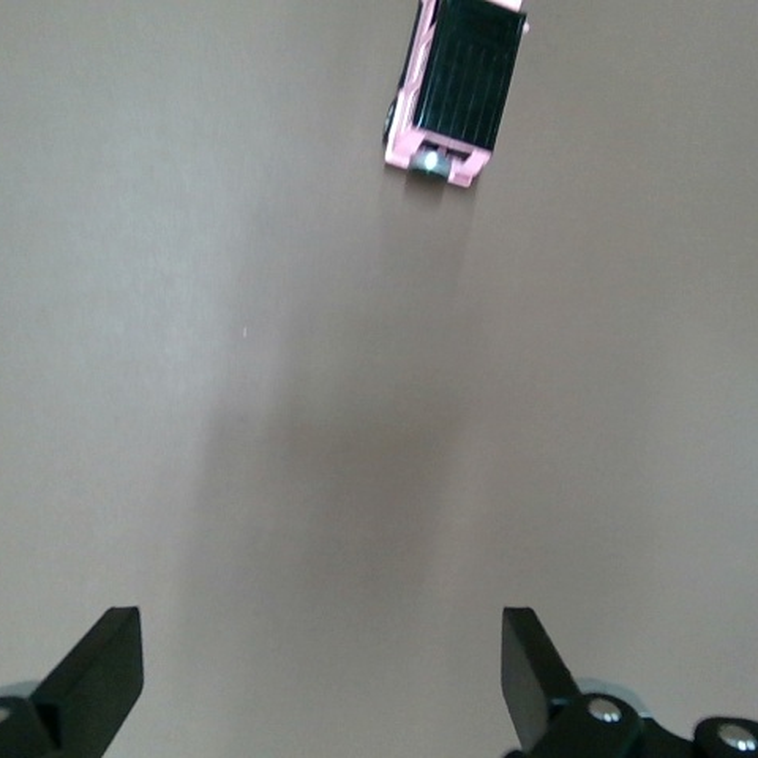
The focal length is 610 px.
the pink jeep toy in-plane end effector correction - 45 millimetres right; 169 millimetres up
